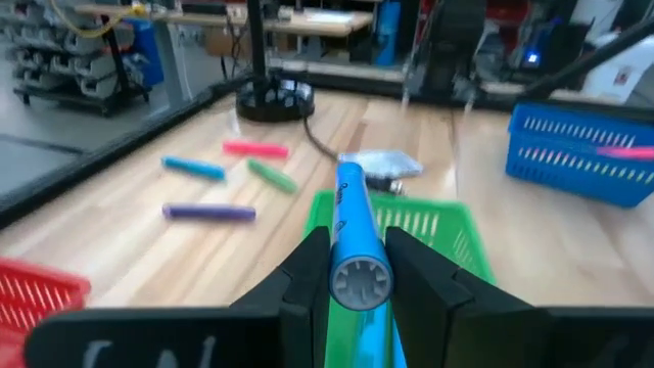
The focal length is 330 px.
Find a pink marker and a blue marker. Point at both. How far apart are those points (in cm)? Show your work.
Pink marker: at (237, 147), depth ≈ 41.7 cm
Blue marker: at (196, 168), depth ≈ 36.8 cm
Offset across the image ≈ 4.3 cm
Depth offset = 41.7 − 36.8 = 4.9 cm
Total distance = √(offset across the image² + depth offset²) = √(4.3² + 4.9²) = 6.5 cm
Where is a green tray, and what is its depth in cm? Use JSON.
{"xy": [436, 221], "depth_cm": 24.6}
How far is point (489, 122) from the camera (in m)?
0.528
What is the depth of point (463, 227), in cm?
23.2
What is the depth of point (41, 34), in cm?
230.7
